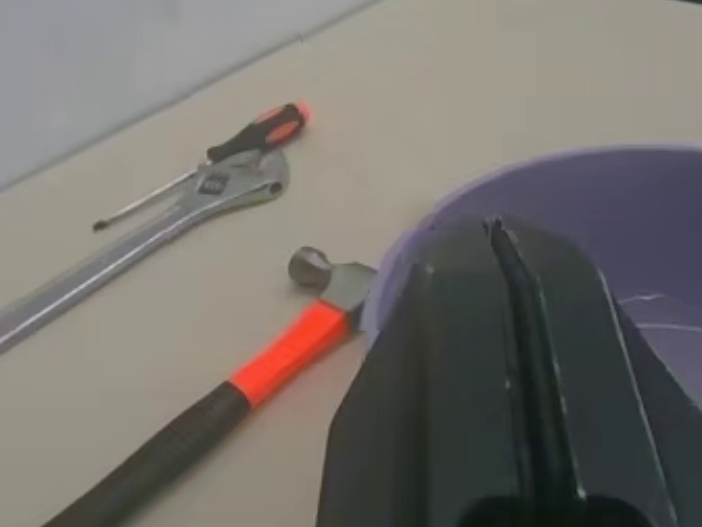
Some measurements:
From where the picture was taken, the spot at pixel (230, 383) is about 387 millimetres away.
From where the picture was taken, the spot at pixel (364, 32) is about 730 millimetres away.
From where the picture was taken, the spot at pixel (314, 396) is about 392 millimetres away.
From where the picture was taken, the spot at pixel (216, 398) is about 381 millimetres away.
From where the picture was taken, the spot at pixel (69, 113) is about 626 millimetres away.
